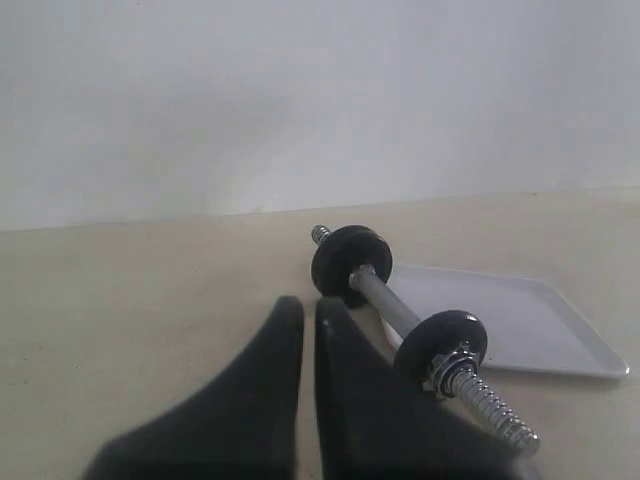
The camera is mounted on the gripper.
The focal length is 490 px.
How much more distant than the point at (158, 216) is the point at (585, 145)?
37.3 cm.
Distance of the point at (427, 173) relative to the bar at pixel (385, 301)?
47.9 cm.
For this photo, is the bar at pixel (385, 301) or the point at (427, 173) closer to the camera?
The bar at pixel (385, 301).
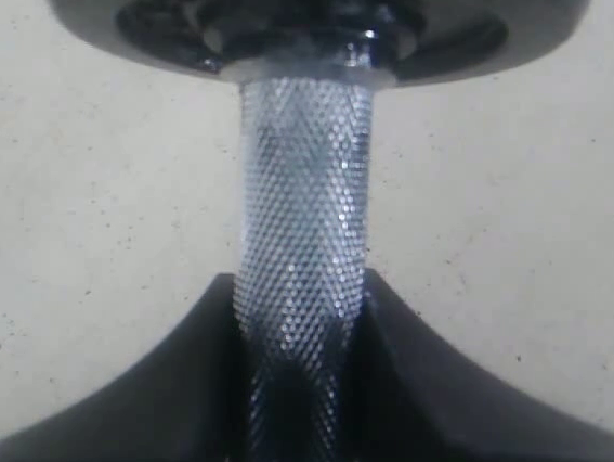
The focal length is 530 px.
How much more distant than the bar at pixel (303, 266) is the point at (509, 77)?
9.5 cm.
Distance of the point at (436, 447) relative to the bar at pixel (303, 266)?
3.8 cm.
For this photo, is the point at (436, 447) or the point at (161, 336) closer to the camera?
The point at (436, 447).
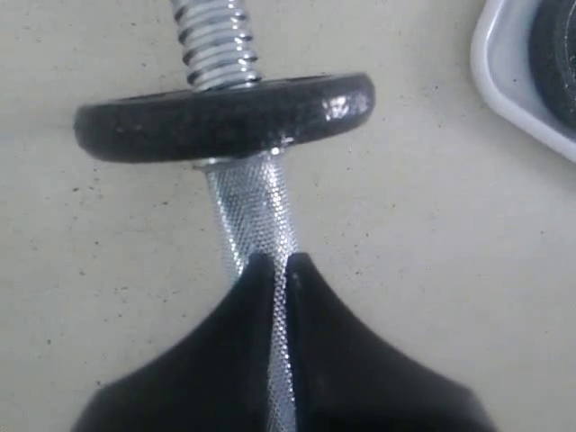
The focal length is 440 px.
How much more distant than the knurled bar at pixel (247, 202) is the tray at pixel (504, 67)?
9.6 cm.
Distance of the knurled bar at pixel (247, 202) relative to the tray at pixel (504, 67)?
16.6 cm.
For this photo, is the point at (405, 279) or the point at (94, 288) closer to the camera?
The point at (94, 288).
